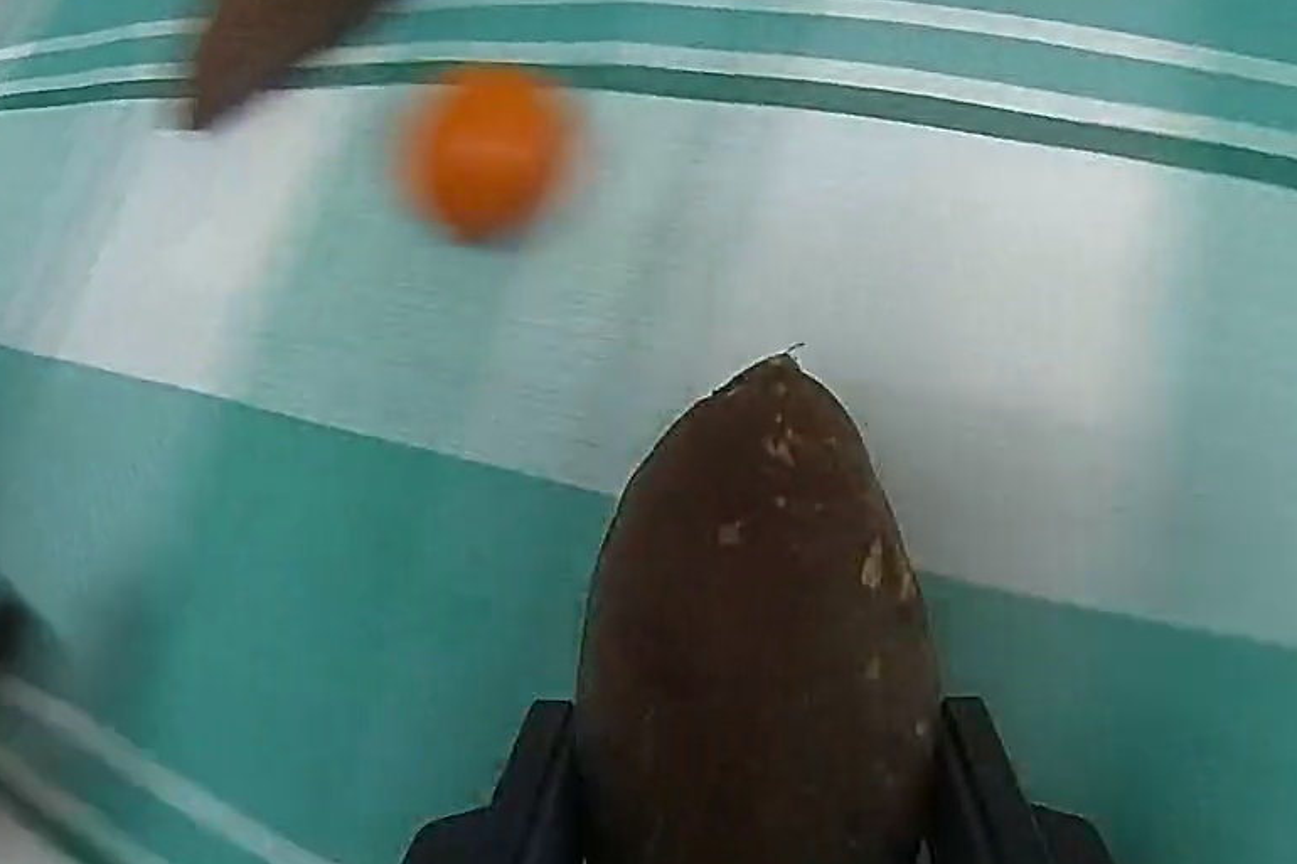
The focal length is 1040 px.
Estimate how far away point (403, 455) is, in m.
0.18
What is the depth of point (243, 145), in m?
0.22
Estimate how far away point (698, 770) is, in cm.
9.2
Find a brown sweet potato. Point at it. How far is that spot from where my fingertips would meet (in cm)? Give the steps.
Where the fingertips would meet: pixel (758, 746), depth: about 12.9 cm
Brown sweet potato: pixel (757, 684), depth: about 9.2 cm
Ahead = object depth - fingertip depth = 9.2 - 12.9 = -3.7 cm
Right of the fingertips: about 0.0 cm
Down from the fingertips: about -1.6 cm
Total distance = sqrt(ahead^2 + right^2 + down^2) = sqrt((-3.7)^2 + 0.0^2 + (-1.6)^2) = 4.0 cm
